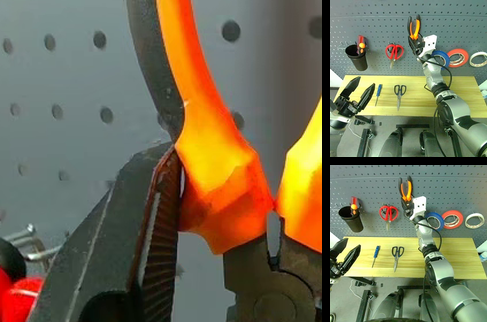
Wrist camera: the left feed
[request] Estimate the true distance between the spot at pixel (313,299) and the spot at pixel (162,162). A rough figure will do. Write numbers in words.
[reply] Forty-two millimetres
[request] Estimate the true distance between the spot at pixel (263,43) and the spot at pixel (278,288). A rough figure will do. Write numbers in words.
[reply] Sixty-one millimetres
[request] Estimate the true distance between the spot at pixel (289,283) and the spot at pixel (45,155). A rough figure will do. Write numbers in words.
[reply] One hundred fourteen millimetres
